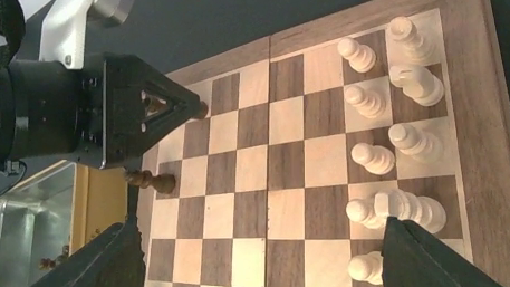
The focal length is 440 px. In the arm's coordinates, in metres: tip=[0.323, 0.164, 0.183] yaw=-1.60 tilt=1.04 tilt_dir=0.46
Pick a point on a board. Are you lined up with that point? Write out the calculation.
Board: at (252, 242)
Going straight down, the gripper lands at: (476, 266)
Offset right in the image ≈ -0.127 m
Offset up in the image ≈ 0.016 m
Image right, in the arm's axes = (cos(yaw), sin(yaw)) = (cos(-1.60), sin(-1.60)) = (-0.029, -1.000)
Image up, in the arm's axes = (-sin(yaw), cos(yaw)) = (1.000, -0.029)
Move = offset right × image right + offset up × image up = -0.127 × (-0.029, -1.000) + 0.016 × (1.000, -0.029) = (0.020, 0.127) m
Goal = tip + move = (0.323, 0.164) + (0.020, 0.127) = (0.343, 0.291) m
Length of the move = √(0.020² + 0.127²) = 0.129 m
Lined up (within 0.02 m)? 0.129 ≥ 0.02, so no
